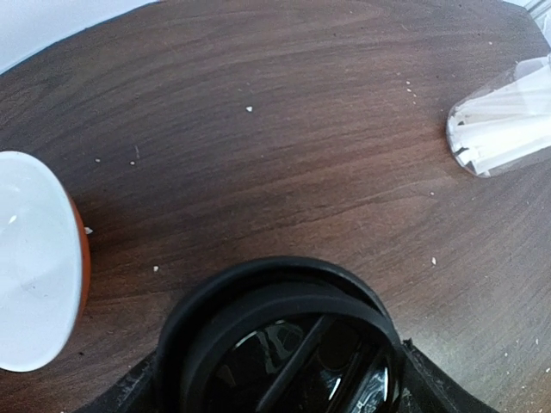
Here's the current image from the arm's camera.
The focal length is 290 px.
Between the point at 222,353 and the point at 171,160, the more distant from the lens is the point at 171,160.
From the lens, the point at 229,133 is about 19 centimetres away.
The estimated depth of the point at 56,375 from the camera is 14 centimetres.
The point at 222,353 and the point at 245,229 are 11 centimetres apart.
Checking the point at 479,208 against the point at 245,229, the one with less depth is the point at 245,229.
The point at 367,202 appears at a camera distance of 20 centimetres.
